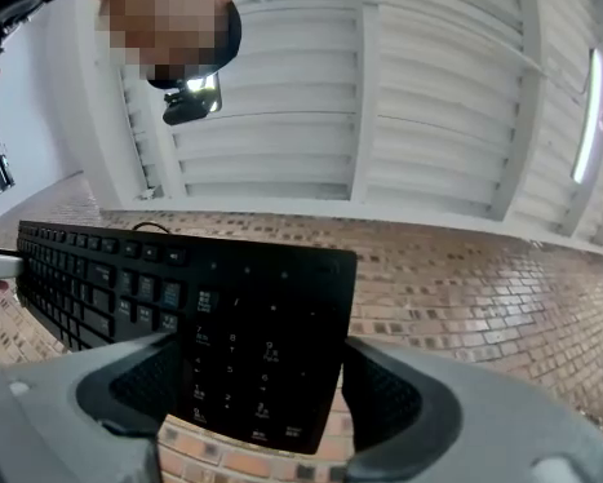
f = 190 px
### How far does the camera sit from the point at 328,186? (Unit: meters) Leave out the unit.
1.61

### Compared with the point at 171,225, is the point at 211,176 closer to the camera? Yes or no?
No

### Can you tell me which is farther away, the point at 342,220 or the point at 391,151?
point at 391,151

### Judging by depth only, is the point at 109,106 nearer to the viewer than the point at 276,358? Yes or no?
No

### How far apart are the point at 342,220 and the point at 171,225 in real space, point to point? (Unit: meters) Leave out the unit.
1.10

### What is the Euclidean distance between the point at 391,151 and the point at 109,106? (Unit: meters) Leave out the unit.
2.32

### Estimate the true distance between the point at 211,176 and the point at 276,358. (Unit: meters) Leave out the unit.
1.78

